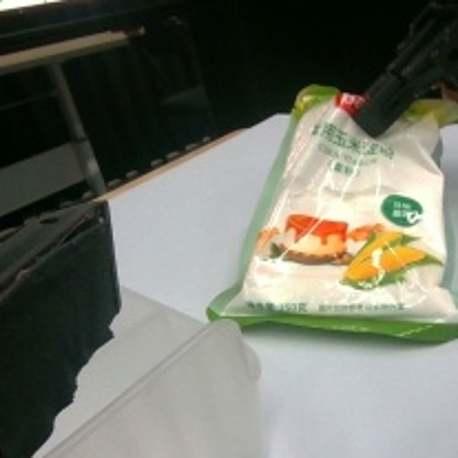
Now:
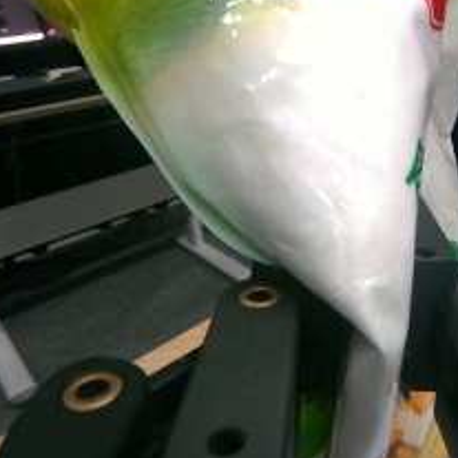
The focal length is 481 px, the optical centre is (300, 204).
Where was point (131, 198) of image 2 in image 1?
[34, 184]
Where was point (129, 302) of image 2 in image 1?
hidden
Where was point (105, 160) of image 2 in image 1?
[0, 150]
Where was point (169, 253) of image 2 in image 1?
hidden
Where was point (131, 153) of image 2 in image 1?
[28, 140]
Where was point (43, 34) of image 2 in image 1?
out of view
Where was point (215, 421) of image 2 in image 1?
on the gripper
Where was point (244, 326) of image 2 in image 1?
on the gripper
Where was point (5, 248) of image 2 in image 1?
out of view
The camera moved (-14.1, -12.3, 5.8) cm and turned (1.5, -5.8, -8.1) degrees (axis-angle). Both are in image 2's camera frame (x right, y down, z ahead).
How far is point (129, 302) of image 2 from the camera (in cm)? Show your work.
In image 1: hidden, so can't triangulate
Depth ≈ 165.5 cm
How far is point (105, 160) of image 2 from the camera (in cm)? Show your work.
In image 1: (0, 150)
Lens distortion: small
Corrected for the turn = (0, 150) rotated by (-1.5, 5.8, 8.1) degrees = (73, 129)
Shift in x = 73 - 105 = -32 px
Pixels from centre = 73 - 300 = -227 px
Depth = (focal length · move right - pixels from centre · move ahead) / shift = (481 · (-14.1) - (-227) · 5.8) / (-32) = (-6782.1 - (-1316.6)) / (-32) = -5465.5 / (-32) = 170.8 cm
